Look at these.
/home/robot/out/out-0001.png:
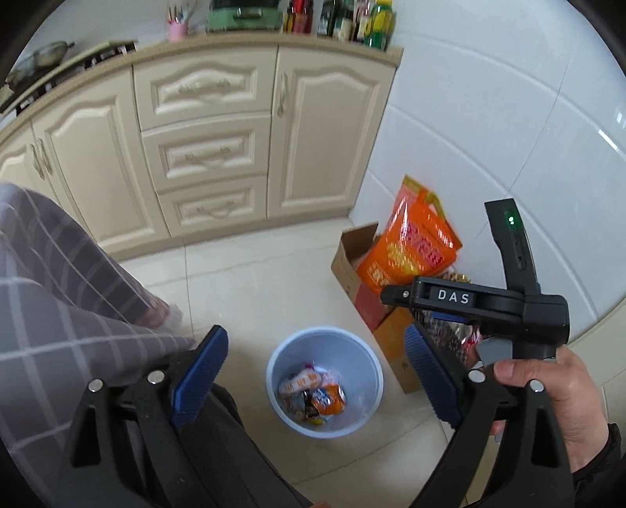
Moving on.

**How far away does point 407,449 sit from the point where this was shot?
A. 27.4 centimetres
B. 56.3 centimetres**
B

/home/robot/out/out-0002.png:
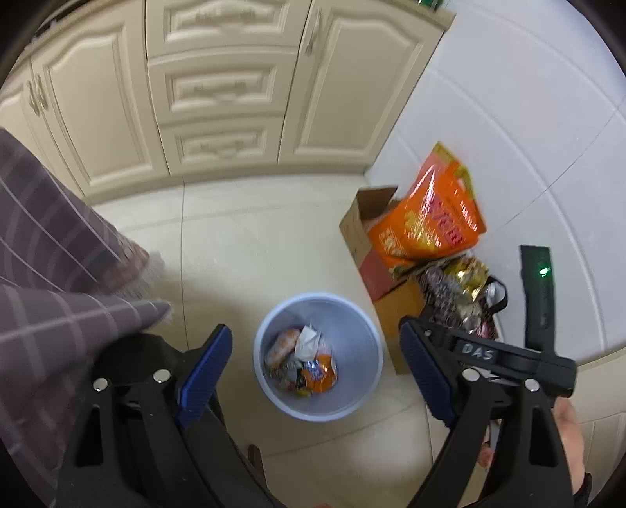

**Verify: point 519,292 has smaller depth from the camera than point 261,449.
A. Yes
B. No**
A

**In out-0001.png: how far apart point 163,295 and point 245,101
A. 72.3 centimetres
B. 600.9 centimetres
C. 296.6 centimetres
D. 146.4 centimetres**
A

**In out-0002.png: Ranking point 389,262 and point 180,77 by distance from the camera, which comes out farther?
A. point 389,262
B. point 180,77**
A

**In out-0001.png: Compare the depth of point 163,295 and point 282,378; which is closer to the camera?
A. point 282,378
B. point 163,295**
A

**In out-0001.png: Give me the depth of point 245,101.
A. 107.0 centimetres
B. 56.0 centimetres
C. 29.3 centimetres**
B

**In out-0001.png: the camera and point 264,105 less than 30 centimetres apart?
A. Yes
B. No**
B

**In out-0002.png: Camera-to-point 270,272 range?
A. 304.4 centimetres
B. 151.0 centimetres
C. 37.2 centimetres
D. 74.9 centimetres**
D

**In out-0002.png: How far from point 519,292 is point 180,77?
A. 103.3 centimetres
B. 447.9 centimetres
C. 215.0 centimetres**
A

